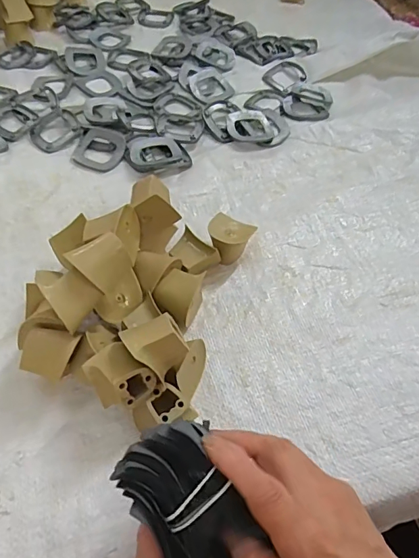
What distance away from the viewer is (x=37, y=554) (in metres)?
0.30

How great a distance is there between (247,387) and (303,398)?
4.9 cm

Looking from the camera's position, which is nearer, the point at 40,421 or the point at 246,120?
the point at 40,421

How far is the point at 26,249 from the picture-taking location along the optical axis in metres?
0.46

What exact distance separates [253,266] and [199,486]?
26.2cm

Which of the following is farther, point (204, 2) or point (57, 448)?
point (204, 2)

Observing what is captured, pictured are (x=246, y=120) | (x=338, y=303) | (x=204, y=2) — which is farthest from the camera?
(x=204, y=2)

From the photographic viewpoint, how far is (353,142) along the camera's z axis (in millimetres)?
588

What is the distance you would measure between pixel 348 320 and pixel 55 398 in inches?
10.77

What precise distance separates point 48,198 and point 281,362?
12.53 inches

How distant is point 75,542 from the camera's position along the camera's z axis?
306 millimetres

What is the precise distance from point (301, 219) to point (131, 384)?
28.1 centimetres

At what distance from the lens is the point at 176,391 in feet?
1.12

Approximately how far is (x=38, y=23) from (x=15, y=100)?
233mm

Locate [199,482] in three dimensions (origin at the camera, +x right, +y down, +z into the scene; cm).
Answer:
(-0.6, 10.9, 23.7)

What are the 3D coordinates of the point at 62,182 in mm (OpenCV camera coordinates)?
(-174, -114, 523)

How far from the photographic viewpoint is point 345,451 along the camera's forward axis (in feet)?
1.15

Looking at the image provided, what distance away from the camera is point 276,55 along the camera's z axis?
0.72 meters

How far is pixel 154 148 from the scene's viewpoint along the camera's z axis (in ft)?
1.83

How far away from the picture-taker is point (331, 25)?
797 millimetres

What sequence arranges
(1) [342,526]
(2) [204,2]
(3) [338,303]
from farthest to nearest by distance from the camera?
(2) [204,2], (3) [338,303], (1) [342,526]

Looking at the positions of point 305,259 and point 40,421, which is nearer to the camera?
point 40,421

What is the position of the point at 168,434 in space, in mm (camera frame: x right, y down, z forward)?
(-22, 86, 243)
